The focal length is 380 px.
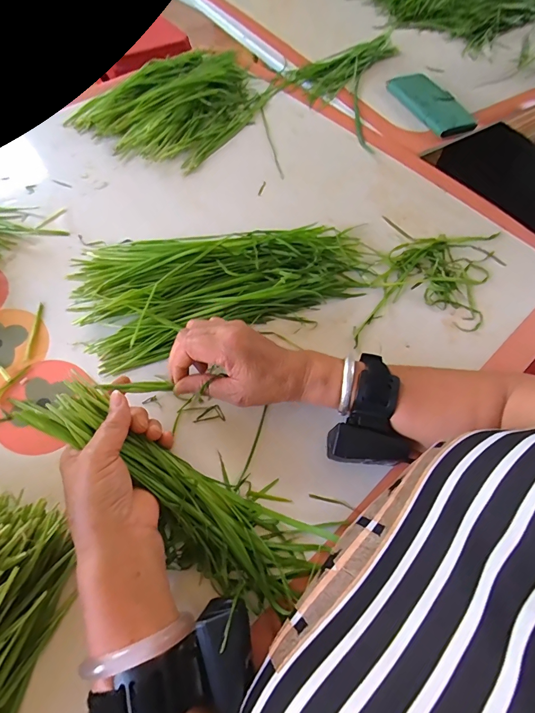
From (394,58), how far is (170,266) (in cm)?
70.2

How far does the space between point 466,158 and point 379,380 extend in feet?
2.440

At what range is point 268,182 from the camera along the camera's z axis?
547 millimetres

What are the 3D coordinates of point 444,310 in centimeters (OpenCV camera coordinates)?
(21.4, -5.6, 45.7)

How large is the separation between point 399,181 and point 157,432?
49.0 centimetres

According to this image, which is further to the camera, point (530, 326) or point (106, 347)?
point (530, 326)

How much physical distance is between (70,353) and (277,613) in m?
0.319

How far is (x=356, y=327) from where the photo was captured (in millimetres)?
437

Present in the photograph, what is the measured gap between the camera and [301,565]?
0.316 meters

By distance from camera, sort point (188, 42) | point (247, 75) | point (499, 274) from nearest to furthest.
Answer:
1. point (499, 274)
2. point (247, 75)
3. point (188, 42)

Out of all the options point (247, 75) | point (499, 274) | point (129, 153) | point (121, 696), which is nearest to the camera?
point (121, 696)

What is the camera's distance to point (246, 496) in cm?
34.4

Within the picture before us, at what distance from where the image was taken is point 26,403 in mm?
373

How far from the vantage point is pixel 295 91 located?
663mm

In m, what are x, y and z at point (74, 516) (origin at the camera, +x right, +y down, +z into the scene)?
(-0.134, 0.111, 0.262)

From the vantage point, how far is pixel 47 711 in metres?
0.270

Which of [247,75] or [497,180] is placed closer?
[247,75]

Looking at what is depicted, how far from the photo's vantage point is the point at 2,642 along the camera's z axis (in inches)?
10.06

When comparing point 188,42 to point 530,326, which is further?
point 188,42

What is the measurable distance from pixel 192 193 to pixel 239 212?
0.232 feet

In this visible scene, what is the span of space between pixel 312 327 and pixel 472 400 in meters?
0.179

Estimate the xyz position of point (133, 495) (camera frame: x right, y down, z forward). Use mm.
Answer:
(-102, 106, 288)

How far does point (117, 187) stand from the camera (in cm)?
52.2
